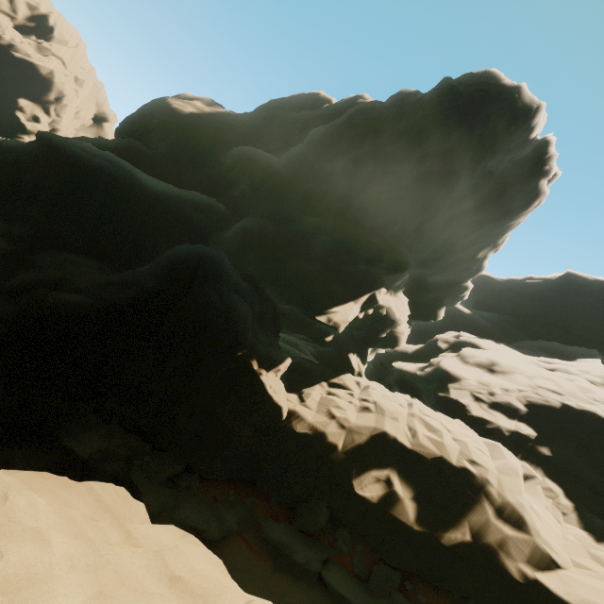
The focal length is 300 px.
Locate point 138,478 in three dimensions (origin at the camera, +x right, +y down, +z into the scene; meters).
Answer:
(-7.06, 7.63, 13.02)

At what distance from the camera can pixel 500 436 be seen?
17312mm

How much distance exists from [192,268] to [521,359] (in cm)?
2880

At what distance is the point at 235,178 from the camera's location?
85.5ft

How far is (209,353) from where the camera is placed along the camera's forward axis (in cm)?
1385

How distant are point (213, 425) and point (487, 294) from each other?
169 feet

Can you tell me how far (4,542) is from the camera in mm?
2777

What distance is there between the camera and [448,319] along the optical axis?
43375 millimetres

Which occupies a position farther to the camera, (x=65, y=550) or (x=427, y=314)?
(x=427, y=314)

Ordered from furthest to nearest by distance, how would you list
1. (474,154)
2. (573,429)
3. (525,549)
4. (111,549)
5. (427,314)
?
(427,314) > (474,154) > (573,429) > (525,549) > (111,549)

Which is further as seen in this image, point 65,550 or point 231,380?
point 231,380

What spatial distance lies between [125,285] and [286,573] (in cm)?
1325

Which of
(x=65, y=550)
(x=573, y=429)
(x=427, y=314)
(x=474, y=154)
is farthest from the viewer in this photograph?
(x=427, y=314)

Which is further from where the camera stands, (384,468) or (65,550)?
(384,468)

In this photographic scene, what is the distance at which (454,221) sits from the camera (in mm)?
25625

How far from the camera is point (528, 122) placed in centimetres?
2384

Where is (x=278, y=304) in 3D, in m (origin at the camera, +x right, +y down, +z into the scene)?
(-1.45, 0.15, 18.88)

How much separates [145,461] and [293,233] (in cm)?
1480

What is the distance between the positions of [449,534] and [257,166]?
2541cm

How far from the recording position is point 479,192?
81.7 feet

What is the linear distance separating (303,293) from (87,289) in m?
9.55

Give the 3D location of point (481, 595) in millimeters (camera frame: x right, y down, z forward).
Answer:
(7279, 11902, 12227)

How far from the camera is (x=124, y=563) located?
10.5 ft
